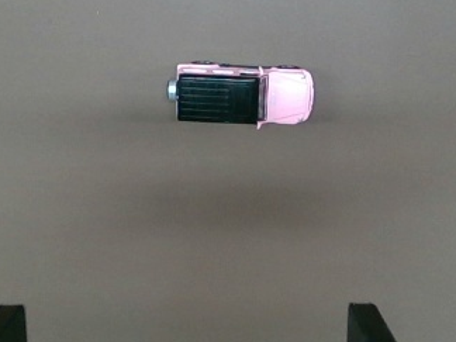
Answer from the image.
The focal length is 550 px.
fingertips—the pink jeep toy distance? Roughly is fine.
Around 32 centimetres, I'd say.
